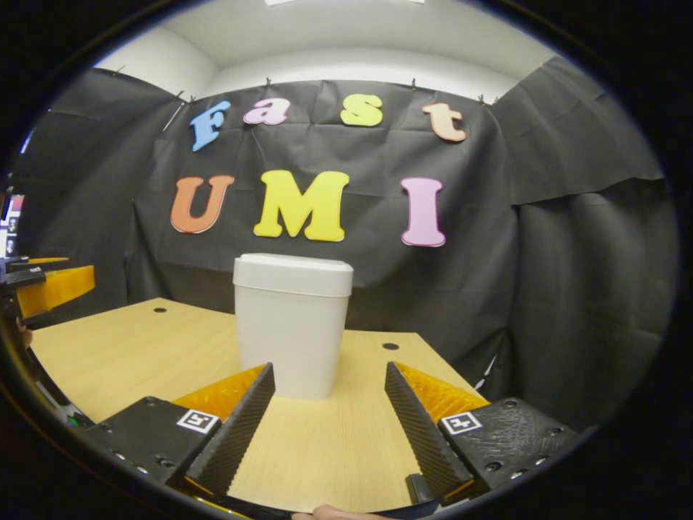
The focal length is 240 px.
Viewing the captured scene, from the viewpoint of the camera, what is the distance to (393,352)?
2.138ft

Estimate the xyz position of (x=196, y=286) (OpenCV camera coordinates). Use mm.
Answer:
(-629, 122, 818)

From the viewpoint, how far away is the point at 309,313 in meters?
0.359

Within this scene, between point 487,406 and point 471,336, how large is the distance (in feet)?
2.993

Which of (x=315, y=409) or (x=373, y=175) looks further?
(x=373, y=175)

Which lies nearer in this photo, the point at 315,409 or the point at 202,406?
the point at 202,406

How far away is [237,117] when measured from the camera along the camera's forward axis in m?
0.847

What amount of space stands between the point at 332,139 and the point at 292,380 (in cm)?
97.6

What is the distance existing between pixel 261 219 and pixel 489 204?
0.927 metres

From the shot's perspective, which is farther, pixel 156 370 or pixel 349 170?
pixel 349 170

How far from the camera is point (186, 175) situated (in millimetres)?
831

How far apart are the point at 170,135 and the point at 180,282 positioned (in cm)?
92.8

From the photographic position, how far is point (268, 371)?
0.133 metres

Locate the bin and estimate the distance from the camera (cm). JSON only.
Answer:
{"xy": [291, 325], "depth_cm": 36.0}

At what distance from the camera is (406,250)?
0.812 m

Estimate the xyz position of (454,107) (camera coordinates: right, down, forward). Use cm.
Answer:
(55.5, -86.5, 81.0)

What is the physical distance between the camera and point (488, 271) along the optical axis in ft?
2.615

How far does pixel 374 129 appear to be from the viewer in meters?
0.857
